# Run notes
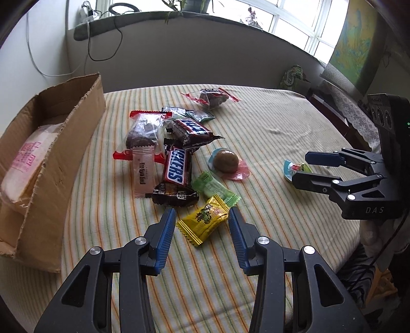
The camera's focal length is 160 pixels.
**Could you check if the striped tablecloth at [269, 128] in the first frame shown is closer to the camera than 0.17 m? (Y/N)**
N

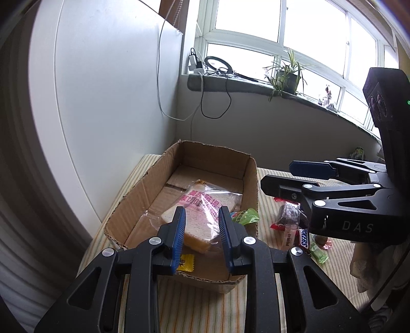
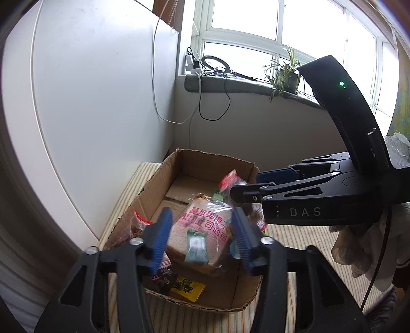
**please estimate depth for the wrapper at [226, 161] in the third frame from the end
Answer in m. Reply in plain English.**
Its depth is about 0.168 m.

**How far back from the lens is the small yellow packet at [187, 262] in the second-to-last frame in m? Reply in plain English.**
Approximately 0.176 m.

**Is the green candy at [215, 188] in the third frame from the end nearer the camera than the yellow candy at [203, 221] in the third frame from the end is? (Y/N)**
N

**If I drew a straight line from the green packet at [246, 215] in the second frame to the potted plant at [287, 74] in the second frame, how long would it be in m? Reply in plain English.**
Roughly 0.709 m in a straight line.

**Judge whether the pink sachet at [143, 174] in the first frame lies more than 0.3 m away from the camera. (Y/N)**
N

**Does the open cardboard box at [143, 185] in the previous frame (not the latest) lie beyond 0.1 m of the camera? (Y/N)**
Y

